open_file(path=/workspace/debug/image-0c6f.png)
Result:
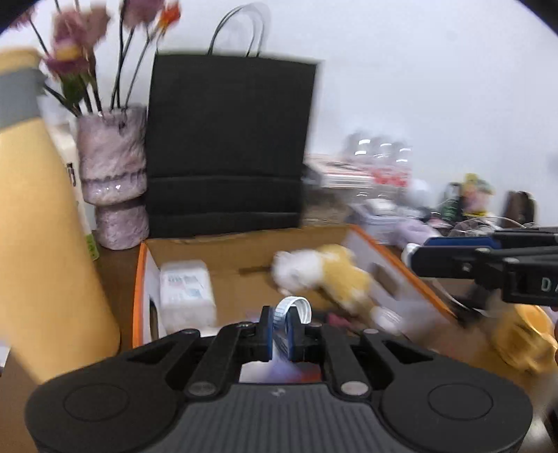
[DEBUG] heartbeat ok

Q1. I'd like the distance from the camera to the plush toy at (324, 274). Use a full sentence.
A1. The plush toy at (324, 274) is at a depth of 0.346 m.

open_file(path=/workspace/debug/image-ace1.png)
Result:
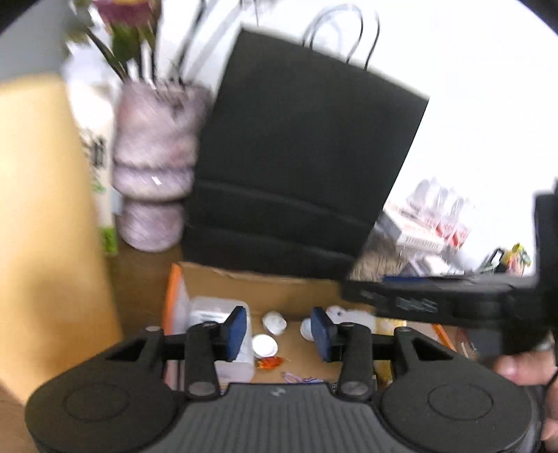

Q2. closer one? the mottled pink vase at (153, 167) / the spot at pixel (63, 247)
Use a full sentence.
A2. In this photo, of the mottled pink vase at (153, 167) and the spot at pixel (63, 247), the one closer to the camera is the spot at pixel (63, 247).

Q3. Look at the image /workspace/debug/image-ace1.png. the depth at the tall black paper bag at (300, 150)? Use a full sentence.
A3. From where the picture was taken, the tall black paper bag at (300, 150) is about 0.282 m away.

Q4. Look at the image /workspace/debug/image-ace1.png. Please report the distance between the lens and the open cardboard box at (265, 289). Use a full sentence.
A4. The camera's distance to the open cardboard box at (265, 289) comes out to 0.283 m.

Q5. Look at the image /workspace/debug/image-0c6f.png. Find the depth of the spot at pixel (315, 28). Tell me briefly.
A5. The depth of the spot at pixel (315, 28) is 0.354 m.

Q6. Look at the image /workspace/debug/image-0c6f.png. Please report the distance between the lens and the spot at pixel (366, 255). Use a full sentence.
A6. Along the camera's viewing axis, the spot at pixel (366, 255) is 0.387 m out.

